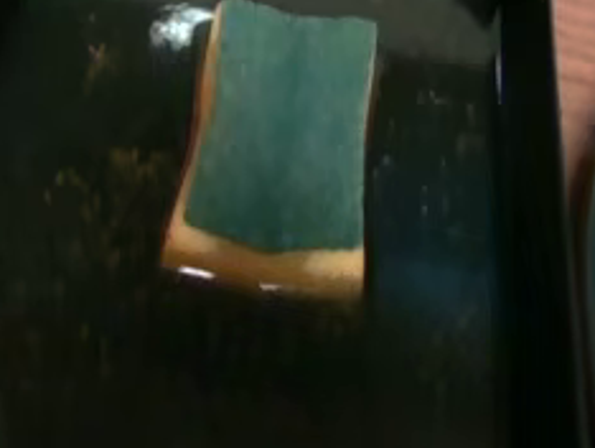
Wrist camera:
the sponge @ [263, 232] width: 48 millimeters
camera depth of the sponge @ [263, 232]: 217 millimeters
